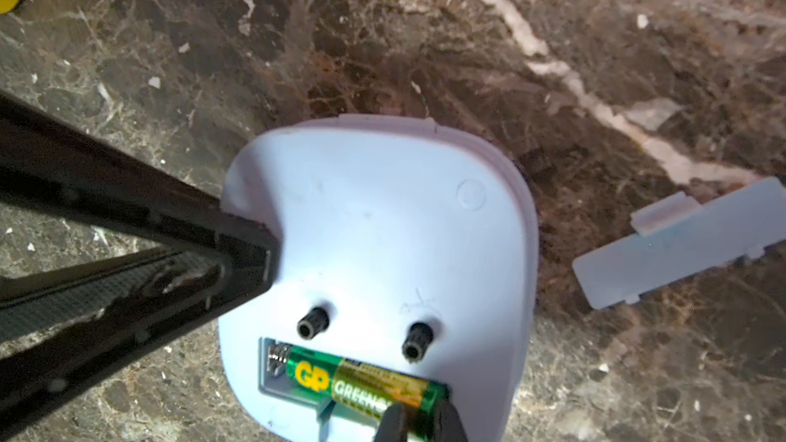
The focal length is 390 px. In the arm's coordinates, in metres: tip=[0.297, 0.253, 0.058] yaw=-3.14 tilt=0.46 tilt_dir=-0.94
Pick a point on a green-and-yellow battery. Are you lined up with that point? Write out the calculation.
Green-and-yellow battery: pixel (368, 388)
Going straight down, the gripper lands at: (452, 339)
Error right in the picture ≈ -0.014 m
Error up in the picture ≈ 0.005 m (as if seen from straight overhead; perspective puts the point's pixel below the landing spot)
Picture right, in the arm's axes = (cos(yaw), sin(yaw)) = (cos(-3.14), sin(-3.14)) = (-1.000, -0.002)
Picture up, in the arm's axes = (-sin(yaw), cos(yaw)) = (0.002, -1.000)
Move = error right × picture right + error up × picture up = -0.014 × (-1.000, -0.002) + 0.005 × (0.002, -1.000) = (0.014, -0.005) m
Target = tip + move = (0.297, 0.253) + (0.014, -0.005) = (0.311, 0.248) m
Length of the move = √(0.014² + (-0.005)²) = 0.015 m
Lined up (within 0.02 m)? 0.015 < 0.02, so yes
